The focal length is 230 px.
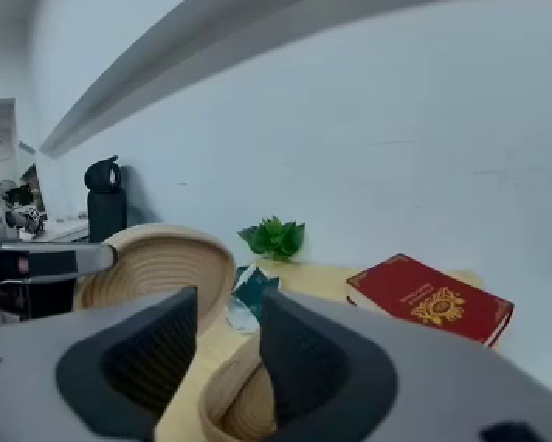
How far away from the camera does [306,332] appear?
0.287ft

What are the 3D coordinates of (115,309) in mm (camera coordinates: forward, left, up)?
(77, 60, -37)

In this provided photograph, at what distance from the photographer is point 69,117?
1032 millimetres

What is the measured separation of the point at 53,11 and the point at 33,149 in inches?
65.61

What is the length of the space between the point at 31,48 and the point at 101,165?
2297 mm

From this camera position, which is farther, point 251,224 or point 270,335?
point 251,224

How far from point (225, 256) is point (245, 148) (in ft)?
1.429

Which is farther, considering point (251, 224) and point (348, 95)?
point (251, 224)

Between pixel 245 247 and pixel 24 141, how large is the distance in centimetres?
292.6

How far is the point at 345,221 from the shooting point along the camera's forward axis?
0.612 metres

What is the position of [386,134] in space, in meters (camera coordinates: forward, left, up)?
(0.488, -0.252, 0.182)

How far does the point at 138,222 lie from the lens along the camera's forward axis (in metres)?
1.149

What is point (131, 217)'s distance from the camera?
1185 millimetres

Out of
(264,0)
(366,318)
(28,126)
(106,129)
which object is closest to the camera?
(366,318)

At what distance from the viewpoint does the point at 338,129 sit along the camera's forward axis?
53.2 centimetres

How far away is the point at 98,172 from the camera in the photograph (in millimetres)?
951

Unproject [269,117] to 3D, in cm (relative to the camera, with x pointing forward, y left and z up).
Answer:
(59.6, 1.2, 28.0)

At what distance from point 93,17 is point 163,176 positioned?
81.4 centimetres

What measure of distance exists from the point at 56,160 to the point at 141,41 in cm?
242.1

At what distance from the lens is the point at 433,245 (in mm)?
530

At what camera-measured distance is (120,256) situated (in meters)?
0.216

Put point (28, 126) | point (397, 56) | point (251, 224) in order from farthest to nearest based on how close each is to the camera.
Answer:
point (28, 126) → point (251, 224) → point (397, 56)
